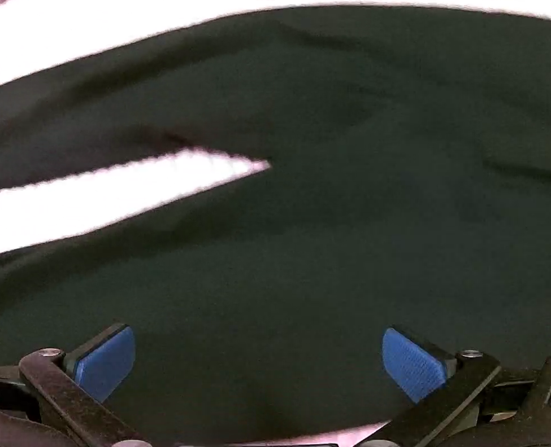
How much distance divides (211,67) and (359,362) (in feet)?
1.125

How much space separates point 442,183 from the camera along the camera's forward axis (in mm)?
364

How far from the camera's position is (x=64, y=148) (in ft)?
1.395

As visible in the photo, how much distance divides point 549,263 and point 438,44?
0.268 m

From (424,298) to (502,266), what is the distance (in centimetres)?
8.0

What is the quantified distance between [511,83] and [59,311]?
1.715 ft

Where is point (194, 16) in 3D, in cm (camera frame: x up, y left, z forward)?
(27.4, 10.2, 49.8)

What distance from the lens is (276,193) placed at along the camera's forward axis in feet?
1.229

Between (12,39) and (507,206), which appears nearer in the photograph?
(507,206)

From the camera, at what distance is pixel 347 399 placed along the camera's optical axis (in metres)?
0.304

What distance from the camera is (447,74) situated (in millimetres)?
410

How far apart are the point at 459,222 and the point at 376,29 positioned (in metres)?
0.248

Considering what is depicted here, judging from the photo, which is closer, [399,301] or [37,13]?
[399,301]

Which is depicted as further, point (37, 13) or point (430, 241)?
point (37, 13)

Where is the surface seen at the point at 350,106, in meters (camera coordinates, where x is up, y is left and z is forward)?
(0.117, -0.076, 0.406)

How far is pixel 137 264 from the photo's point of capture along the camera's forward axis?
1.176ft

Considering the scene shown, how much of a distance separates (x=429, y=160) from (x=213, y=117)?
218 mm

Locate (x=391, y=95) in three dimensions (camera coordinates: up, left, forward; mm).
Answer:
(131, -120, 406)

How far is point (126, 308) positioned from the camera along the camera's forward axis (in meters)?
0.343

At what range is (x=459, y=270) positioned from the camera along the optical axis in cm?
33.3

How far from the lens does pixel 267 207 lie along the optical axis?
37.1 cm
